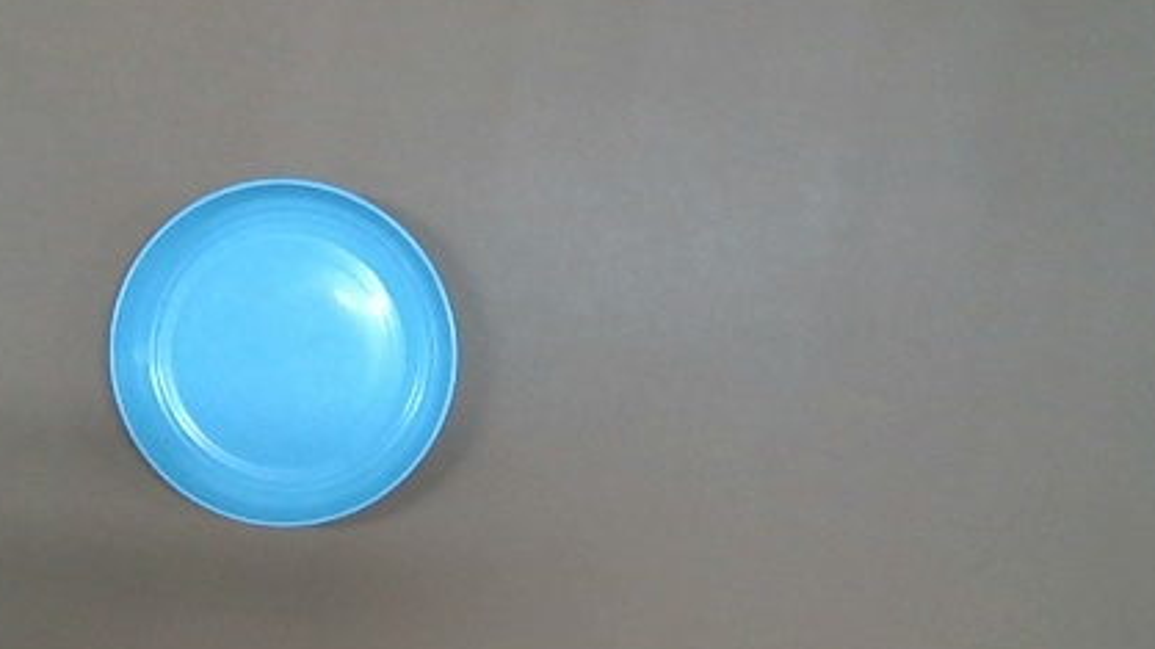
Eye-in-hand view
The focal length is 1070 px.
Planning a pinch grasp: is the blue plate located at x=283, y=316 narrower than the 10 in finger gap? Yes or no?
yes
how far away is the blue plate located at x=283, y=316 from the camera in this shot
roughly 62.6 cm
